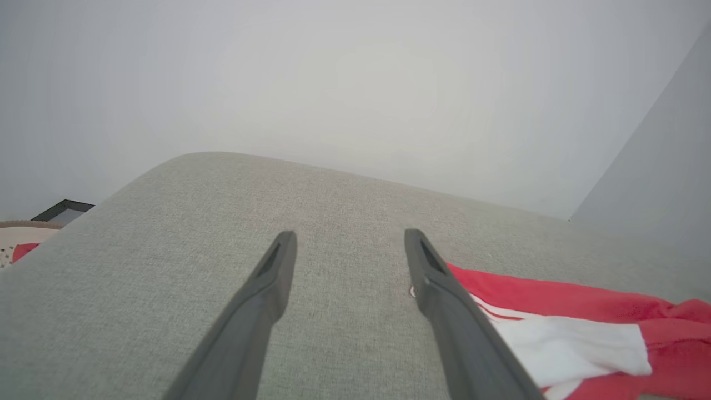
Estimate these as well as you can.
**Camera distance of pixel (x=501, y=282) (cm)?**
26.1 centimeters

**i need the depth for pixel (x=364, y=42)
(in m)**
0.528 meters

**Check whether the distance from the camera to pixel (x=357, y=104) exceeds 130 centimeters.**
No

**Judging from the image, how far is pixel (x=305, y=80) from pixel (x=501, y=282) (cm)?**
51.0 centimeters

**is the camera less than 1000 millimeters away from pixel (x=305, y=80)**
Yes

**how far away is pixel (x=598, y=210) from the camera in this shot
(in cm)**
66.3 centimeters

